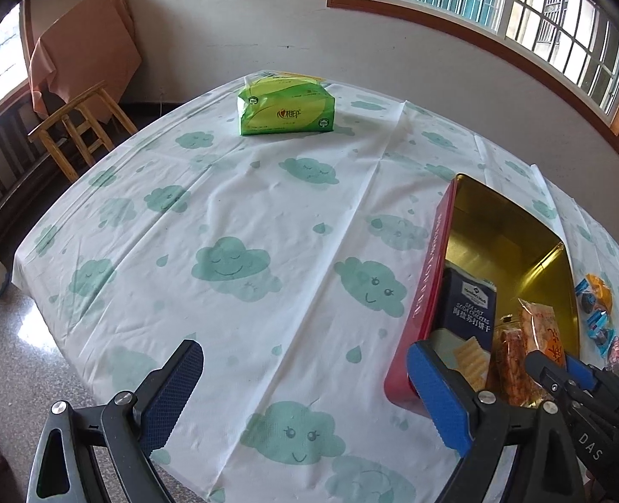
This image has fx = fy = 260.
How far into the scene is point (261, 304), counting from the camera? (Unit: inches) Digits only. 7.7
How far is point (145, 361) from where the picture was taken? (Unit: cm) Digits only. 15.7
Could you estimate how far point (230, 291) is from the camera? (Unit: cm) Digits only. 19.9
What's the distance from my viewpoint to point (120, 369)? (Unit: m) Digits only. 0.148
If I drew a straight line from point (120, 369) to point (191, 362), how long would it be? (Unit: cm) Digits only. 12.4
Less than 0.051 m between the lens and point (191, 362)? no
